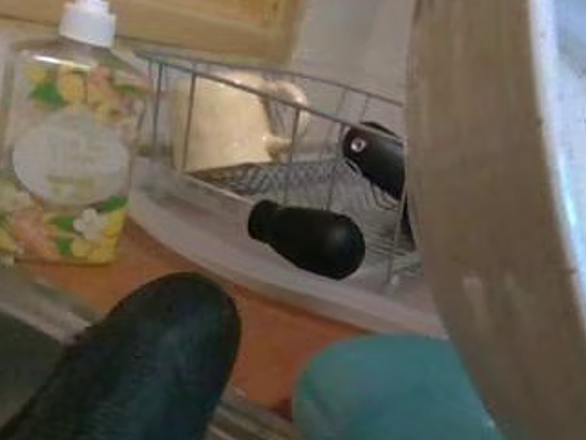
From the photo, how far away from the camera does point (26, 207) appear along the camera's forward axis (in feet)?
1.429

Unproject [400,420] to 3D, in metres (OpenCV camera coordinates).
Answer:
(0.046, 0.086, 0.308)

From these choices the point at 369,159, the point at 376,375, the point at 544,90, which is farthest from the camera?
the point at 369,159

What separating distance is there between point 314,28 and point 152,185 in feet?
1.162

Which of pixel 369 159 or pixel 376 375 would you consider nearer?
pixel 376 375

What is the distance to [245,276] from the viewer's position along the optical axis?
0.482 m

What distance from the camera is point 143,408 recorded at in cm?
7.1

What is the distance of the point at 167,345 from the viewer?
0.268 feet

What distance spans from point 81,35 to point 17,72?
4.0cm

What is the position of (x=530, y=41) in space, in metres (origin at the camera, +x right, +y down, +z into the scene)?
(0.024, -0.018, 0.072)

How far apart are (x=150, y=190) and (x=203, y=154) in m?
0.050

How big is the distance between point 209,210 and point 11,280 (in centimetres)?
16.5

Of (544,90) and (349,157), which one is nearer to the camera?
(544,90)

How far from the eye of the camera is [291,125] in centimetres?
60.1

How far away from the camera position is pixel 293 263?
48.7cm

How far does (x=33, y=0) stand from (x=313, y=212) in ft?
0.815

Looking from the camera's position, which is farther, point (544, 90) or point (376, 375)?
point (376, 375)

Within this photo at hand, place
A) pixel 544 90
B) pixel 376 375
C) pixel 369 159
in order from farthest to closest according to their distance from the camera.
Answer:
pixel 369 159
pixel 376 375
pixel 544 90

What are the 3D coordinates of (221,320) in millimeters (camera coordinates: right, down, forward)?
(-9, 13, 96)

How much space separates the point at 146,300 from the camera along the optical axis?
9.0 centimetres

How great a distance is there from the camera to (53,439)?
0.065 m

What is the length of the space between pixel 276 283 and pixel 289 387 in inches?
3.85

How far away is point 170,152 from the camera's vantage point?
1.991ft
